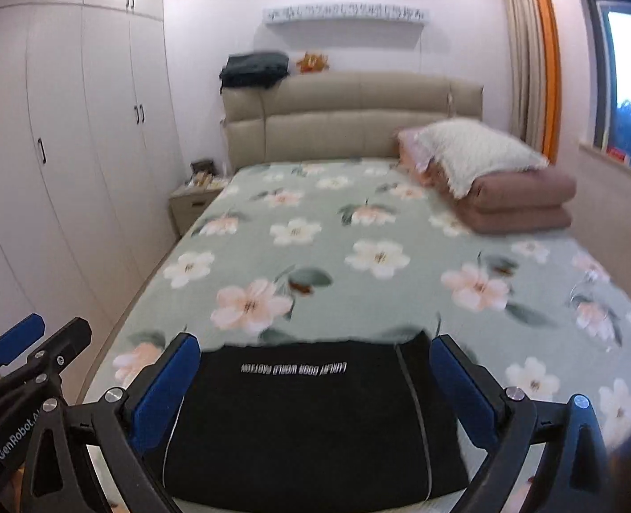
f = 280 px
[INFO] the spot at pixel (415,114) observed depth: 1.51 metres
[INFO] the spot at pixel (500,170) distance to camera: 0.83 metres
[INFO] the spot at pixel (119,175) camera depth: 1.33 metres
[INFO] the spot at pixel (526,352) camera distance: 0.46 metres
